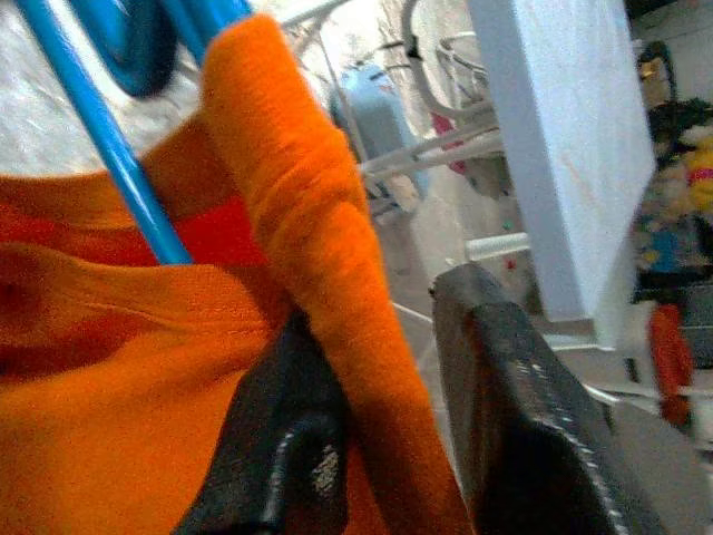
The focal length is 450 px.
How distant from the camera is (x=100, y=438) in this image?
10.0 centimetres

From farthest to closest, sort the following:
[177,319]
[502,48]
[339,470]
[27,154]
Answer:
[27,154]
[502,48]
[177,319]
[339,470]

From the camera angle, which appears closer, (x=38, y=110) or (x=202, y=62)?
(x=202, y=62)

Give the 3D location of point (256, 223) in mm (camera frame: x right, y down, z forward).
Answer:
(-15, -5, 69)

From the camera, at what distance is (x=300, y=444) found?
0.058m

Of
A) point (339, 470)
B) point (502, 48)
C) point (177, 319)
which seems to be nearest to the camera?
point (339, 470)

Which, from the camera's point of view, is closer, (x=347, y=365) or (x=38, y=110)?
(x=347, y=365)

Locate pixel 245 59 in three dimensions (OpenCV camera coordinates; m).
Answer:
(-0.016, -0.030, 0.068)

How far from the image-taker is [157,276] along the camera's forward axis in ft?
0.331

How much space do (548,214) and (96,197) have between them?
382 millimetres

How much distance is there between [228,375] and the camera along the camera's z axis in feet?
0.317

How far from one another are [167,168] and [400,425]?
0.077m

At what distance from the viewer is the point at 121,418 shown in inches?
3.95

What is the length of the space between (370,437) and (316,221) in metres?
0.032

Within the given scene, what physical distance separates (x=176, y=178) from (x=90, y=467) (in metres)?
0.066

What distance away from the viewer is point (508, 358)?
0.204 feet

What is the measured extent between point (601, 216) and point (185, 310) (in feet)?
1.736

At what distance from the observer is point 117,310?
109mm

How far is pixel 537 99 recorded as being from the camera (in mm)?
393

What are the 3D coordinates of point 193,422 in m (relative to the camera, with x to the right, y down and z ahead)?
(-0.034, 0.035, 0.097)

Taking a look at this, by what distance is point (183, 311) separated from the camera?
99mm

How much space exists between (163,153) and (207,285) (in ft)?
0.108

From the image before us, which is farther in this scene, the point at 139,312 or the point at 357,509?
the point at 139,312
